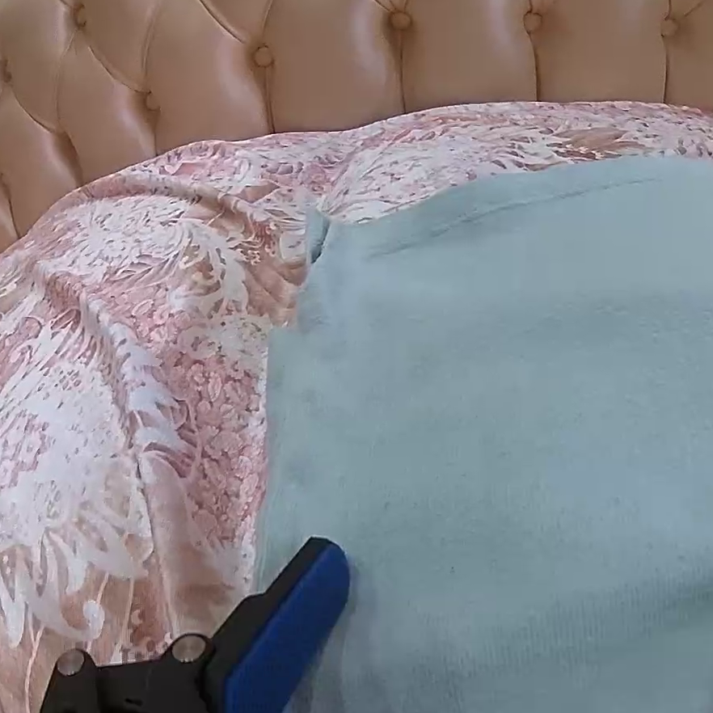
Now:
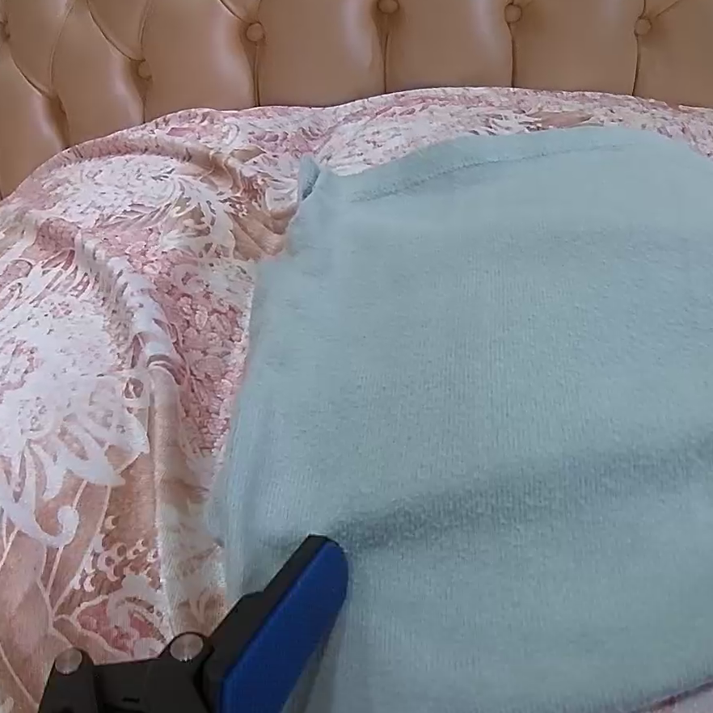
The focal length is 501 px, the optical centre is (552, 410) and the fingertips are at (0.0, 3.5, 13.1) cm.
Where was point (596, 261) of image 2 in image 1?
[640, 325]
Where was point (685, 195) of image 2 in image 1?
out of view
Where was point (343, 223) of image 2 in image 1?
[357, 285]
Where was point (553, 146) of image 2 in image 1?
[586, 182]
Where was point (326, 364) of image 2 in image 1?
[345, 459]
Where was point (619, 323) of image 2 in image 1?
[667, 403]
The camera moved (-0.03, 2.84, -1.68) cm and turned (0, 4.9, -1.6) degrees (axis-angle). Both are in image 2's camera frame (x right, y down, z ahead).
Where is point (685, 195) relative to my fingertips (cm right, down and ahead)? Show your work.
In image 1: out of view, so can't triangulate
Depth: about 21.1 cm
Right of the camera: about 6.2 cm
Down from the camera: about -10.0 cm
Offset = (right, down, depth) - fingertips = (6.2, -10.0, 21.1) - (0.0, 3.5, 13.1) = (6.2, -13.5, 8.0) cm
Between the fingers? no
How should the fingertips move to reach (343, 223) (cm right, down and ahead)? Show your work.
In image 1: (357, 285)
Lens distortion: too large to triangulate
Depth: about 19.0 cm
Right of the camera: about -9.0 cm
Down from the camera: about -8.0 cm
Offset = (right, down, depth) - fingertips = (-9.0, -8.0, 19.0) - (0.0, 3.5, 13.1) = (-9.0, -11.5, 5.9) cm
Between the fingers? no
